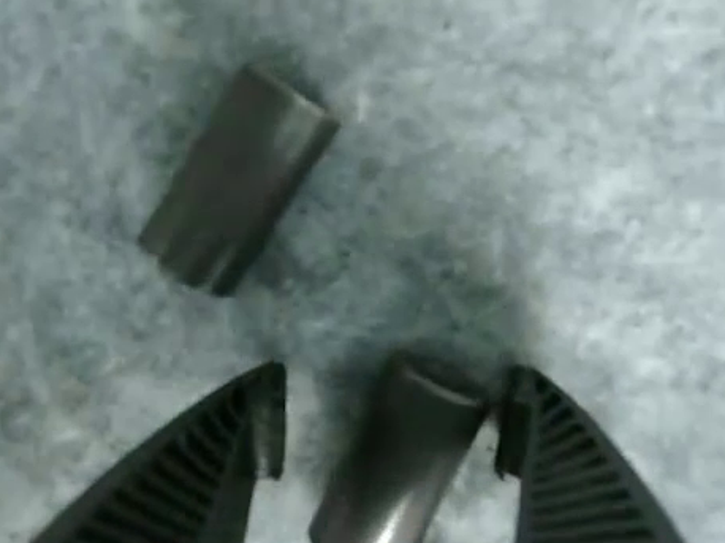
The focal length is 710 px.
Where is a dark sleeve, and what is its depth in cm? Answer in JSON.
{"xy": [396, 467], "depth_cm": 10.7}
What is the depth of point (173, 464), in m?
0.098
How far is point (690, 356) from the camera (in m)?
0.112
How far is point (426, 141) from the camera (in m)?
0.113
